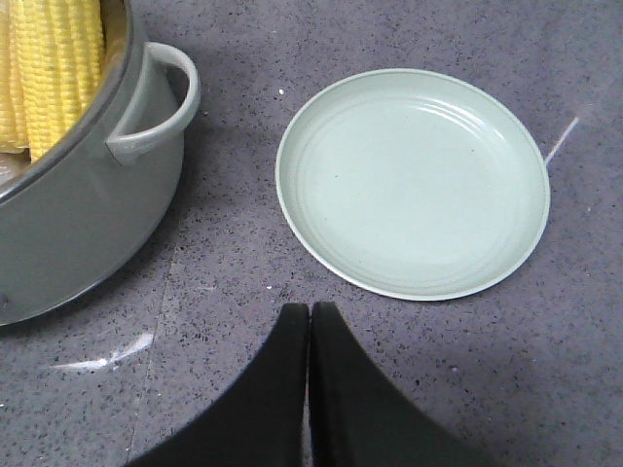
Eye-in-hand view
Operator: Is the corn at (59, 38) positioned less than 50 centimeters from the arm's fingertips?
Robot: yes
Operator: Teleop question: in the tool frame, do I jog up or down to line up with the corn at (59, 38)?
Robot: up
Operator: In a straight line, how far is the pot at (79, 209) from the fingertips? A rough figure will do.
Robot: 19 centimeters
